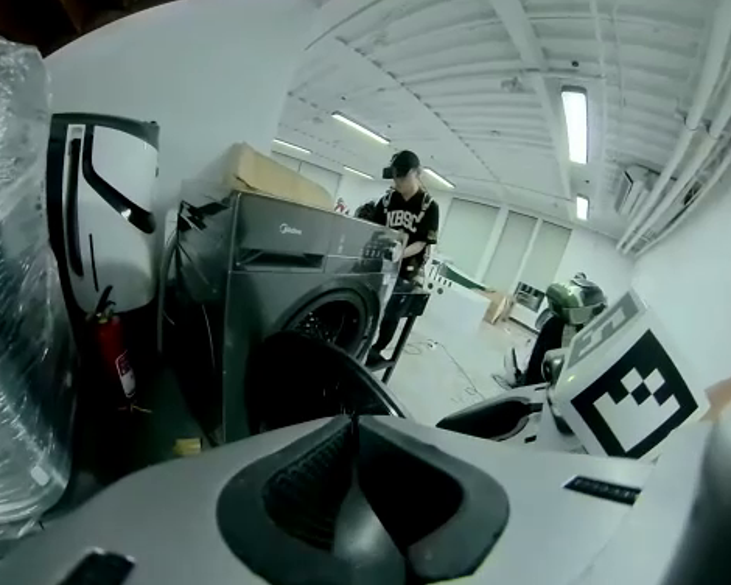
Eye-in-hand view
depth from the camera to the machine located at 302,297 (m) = 0.5
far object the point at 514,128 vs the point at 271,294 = point at 514,128
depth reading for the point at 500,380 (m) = 2.3
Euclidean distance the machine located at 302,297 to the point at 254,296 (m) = 0.1
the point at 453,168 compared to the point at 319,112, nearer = point at 319,112
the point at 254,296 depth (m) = 0.4
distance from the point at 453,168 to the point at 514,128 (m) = 2.3
